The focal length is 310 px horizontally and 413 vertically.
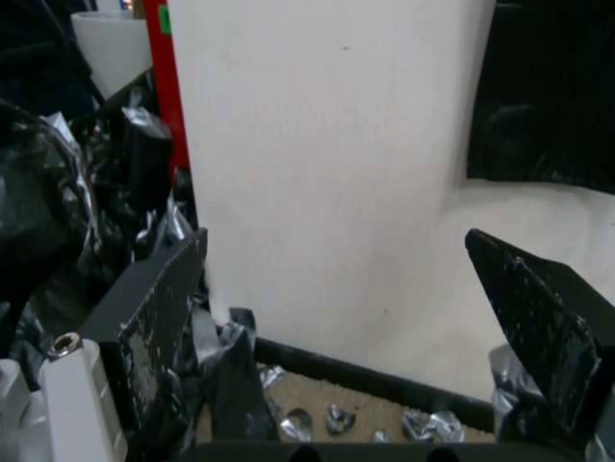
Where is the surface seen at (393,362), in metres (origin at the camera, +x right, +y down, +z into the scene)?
(0.163, 0.186, 0.591)

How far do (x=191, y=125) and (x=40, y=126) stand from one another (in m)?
0.20

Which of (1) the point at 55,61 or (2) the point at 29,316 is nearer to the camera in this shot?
(2) the point at 29,316

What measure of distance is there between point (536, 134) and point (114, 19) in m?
0.87

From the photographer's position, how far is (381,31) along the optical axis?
38.8 cm

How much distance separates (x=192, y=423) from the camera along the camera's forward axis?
0.52 m

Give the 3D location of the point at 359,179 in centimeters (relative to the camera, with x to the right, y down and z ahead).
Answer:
(7.8, -5.8, 47.3)

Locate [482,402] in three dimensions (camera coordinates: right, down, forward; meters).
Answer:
(0.319, 0.233, 0.562)

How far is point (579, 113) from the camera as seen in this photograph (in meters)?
0.34

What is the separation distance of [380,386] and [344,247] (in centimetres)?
24.1

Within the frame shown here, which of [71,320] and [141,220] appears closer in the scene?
[71,320]

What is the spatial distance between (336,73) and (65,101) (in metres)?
0.69

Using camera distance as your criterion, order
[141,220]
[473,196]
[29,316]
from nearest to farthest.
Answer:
[29,316] → [473,196] → [141,220]

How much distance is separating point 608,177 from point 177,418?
621mm

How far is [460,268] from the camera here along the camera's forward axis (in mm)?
479

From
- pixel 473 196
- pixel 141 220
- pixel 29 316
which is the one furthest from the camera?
pixel 141 220

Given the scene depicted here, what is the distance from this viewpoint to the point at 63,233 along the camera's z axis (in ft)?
1.38

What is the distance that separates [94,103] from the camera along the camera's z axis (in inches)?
29.50

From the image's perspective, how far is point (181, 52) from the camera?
1.583ft

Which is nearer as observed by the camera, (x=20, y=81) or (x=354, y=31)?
(x=354, y=31)

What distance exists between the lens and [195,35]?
0.46m

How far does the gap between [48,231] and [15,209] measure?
3.8 cm

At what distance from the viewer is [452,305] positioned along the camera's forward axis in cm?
50.7
